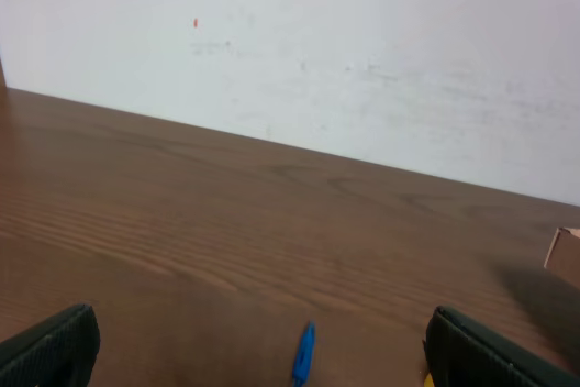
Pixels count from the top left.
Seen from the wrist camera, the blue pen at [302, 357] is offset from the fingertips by 0.034 metres to the right.
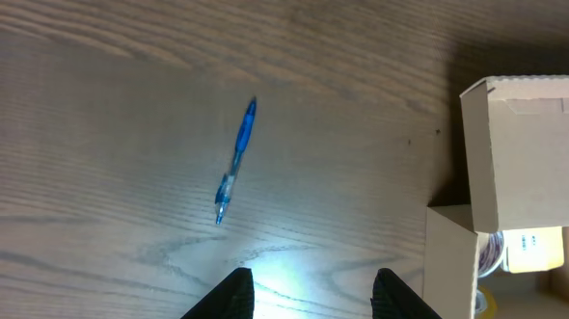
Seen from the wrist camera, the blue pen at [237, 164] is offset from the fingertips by 0.081 metres to the left.
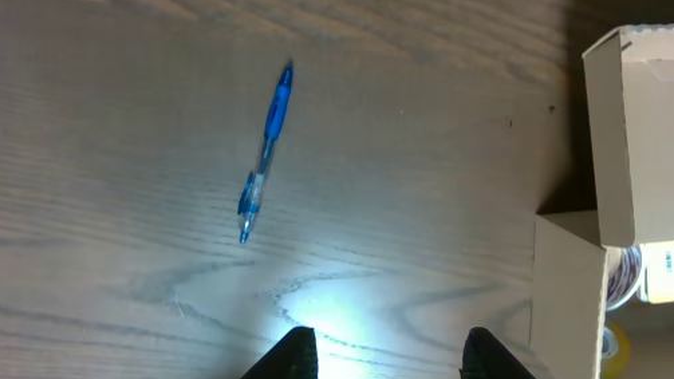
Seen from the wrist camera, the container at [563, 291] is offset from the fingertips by 0.144 metres to the right.
